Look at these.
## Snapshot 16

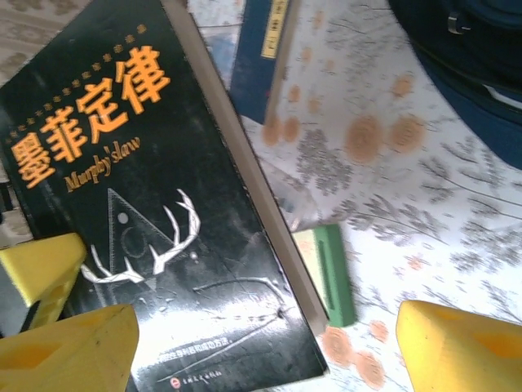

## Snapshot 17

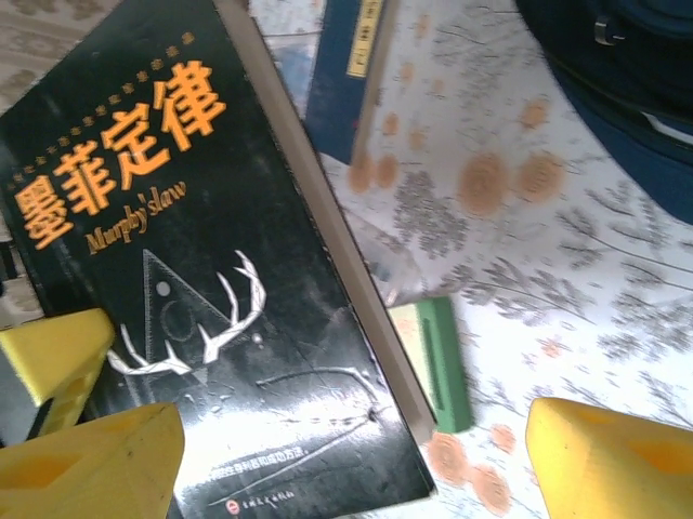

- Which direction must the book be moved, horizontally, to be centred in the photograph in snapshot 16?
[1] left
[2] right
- 2
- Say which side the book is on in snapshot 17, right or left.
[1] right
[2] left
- 2
